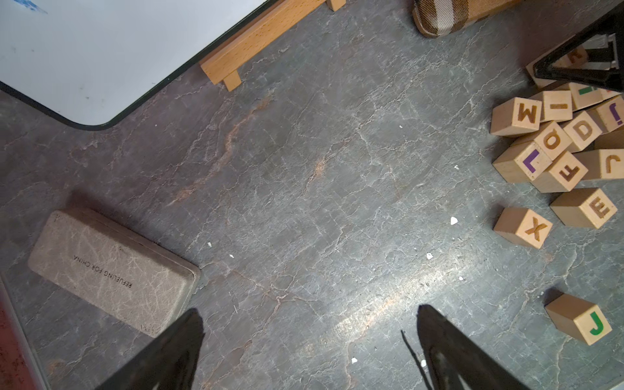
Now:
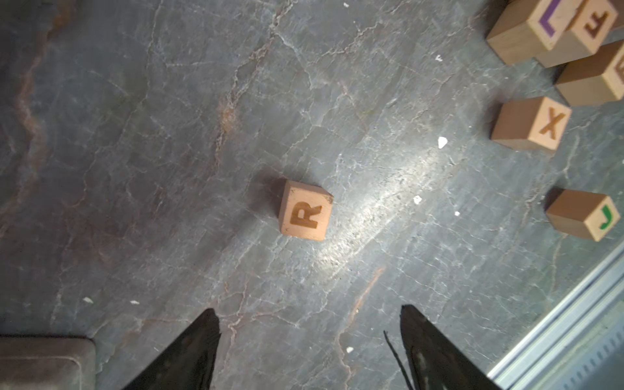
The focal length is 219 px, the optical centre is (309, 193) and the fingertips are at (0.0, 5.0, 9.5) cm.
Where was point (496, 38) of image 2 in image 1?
[498, 164]
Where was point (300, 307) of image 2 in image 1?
[327, 305]
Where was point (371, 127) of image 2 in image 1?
[403, 196]
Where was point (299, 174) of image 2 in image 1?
[350, 211]
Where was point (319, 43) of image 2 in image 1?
[380, 142]
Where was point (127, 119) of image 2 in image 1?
[270, 155]
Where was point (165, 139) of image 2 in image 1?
[284, 169]
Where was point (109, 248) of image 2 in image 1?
[233, 218]
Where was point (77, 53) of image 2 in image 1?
[261, 120]
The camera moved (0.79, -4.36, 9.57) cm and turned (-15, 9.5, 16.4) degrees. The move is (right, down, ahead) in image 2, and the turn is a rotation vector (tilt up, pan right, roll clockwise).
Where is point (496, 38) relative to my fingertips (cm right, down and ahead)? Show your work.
Match in image 1: (498, 164)
Lens distortion: small
Corrected for the turn = (498, 164) rotated by (15, -9.5, -16.4) degrees = (434, 62)
Parallax in x = 434 - 496 = -62 px
Pixels from centre = 434 - 309 = 125 px
Depth = (focal length * move right - pixels from centre * move ahead) / parallax = (219 * 0.79 - 125 * 9.57) / (-62) = (173.01 - 1196.25) / (-62) = -1023.24 / (-62) = 16.5 cm
Right of the camera ~ 14.1 cm
Down from the camera ~ -11.0 cm
From the fingertips = (right, down, depth) - fingertips = (14.1, -11.0, 16.5) - (0.0, 5.0, 9.5) = (14.1, -16.0, 7.0) cm
Is that point where the fingertips would close? no
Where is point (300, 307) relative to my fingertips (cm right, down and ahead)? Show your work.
Match in image 1: (327, 305)
Lens distortion: small
Corrected for the turn = (327, 305) rotated by (15, -9.5, -16.4) degrees = (311, 236)
Parallax in y = 236 - 307 = -71 px
Pixels from centre = 236 - 193 = 43 px
Depth = (focal length * move down - pixels from centre * move ahead) / parallax = (219 * (-4.36) - 43 * 9.57) / (-71) = (-954.84 - 411.51) / (-71) = -1366.35 / (-71) = 19.2 cm
Right of the camera ~ -0.8 cm
Down from the camera ~ 9.4 cm
From the fingertips = (right, down, depth) - fingertips = (-0.8, 9.4, 19.2) - (0.0, 5.0, 9.5) = (-0.8, 4.4, 9.7) cm
Is that point where the fingertips would close? no
